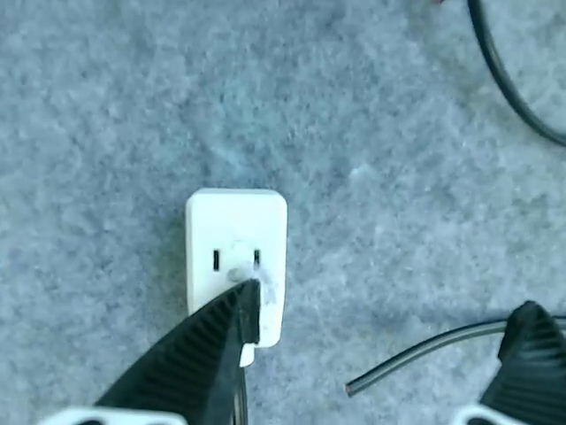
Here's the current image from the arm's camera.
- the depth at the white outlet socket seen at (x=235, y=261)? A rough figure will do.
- About 0.12 metres
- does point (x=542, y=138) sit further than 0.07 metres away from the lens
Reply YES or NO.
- YES
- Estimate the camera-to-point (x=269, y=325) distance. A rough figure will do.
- About 0.13 metres
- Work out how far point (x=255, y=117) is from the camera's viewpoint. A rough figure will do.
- About 0.13 metres
